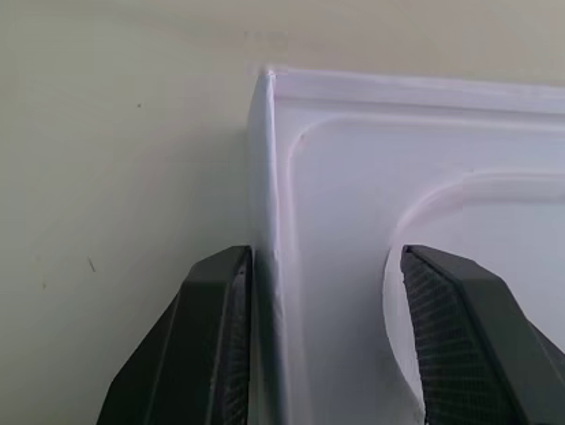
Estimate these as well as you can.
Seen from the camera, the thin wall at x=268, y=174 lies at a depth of 9.8 cm.
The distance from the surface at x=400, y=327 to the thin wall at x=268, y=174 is 3.7 cm.
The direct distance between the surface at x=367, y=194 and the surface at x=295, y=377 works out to 4.0 cm.
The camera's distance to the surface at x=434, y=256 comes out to 8.6 cm.
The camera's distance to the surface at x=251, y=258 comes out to 9.0 cm.
